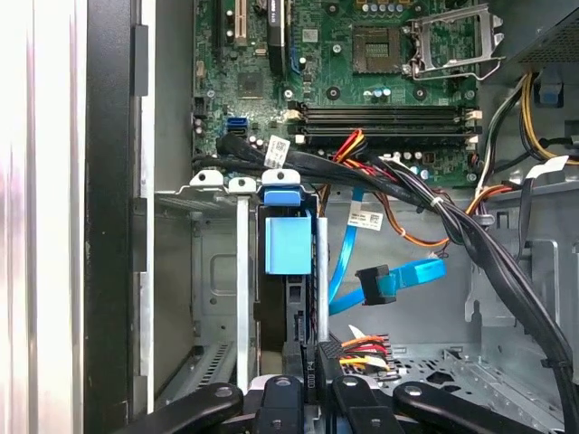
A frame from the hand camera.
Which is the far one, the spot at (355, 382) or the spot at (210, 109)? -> the spot at (210, 109)
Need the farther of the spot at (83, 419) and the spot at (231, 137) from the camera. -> the spot at (231, 137)
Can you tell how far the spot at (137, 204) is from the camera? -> approx. 153 millimeters
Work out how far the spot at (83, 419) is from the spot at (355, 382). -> approx. 114 millimeters
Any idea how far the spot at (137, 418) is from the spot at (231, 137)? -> approx. 179 millimeters
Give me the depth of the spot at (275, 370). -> approx. 167 millimeters
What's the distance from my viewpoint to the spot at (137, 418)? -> approx. 151 millimeters
